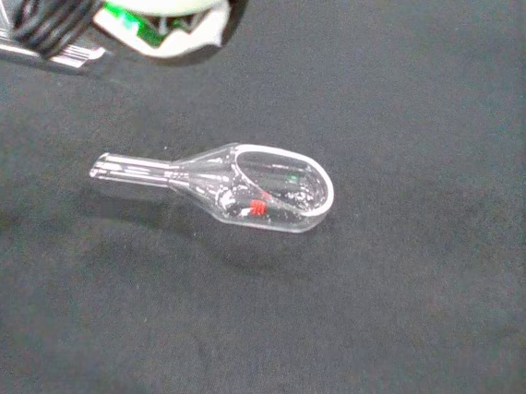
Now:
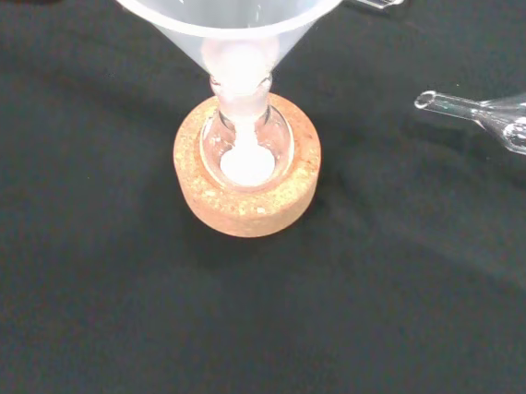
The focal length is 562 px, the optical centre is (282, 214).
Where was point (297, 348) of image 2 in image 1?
out of view
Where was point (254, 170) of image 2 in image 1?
out of view
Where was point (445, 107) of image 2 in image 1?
[136, 173]
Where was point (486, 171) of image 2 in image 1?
[190, 250]
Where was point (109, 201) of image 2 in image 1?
out of view
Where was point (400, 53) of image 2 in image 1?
[92, 114]
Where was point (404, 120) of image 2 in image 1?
[81, 194]
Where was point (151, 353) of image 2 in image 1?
out of view
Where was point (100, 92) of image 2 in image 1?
out of view
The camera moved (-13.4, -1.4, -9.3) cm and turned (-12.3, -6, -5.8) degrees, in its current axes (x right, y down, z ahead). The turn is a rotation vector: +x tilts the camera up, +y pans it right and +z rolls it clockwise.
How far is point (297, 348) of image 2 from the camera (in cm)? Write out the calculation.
In image 1: out of view, so can't triangulate
Estimated depth ~ 28.8 cm
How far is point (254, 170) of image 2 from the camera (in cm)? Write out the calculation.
In image 1: out of view, so can't triangulate
Estimated depth ~ 28.9 cm
